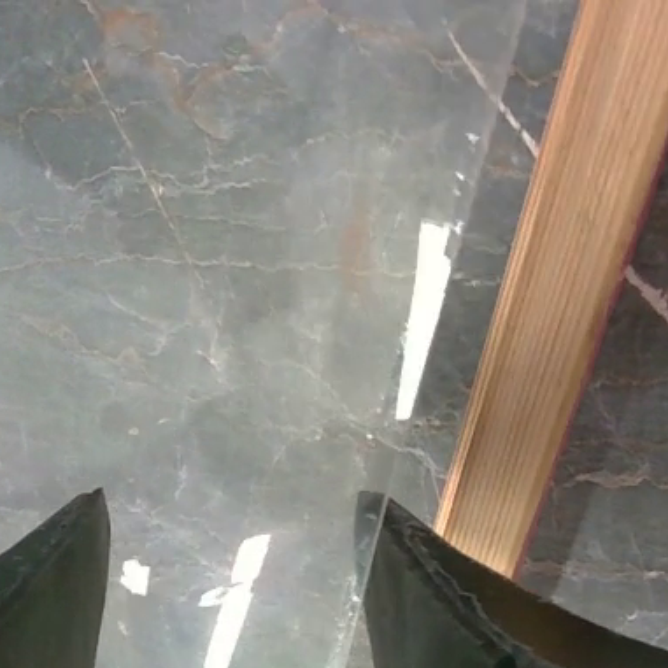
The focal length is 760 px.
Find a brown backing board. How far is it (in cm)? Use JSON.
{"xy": [639, 39], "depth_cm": 12.0}
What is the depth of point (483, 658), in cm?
7.5
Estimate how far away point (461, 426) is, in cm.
16.4
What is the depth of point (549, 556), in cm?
16.6
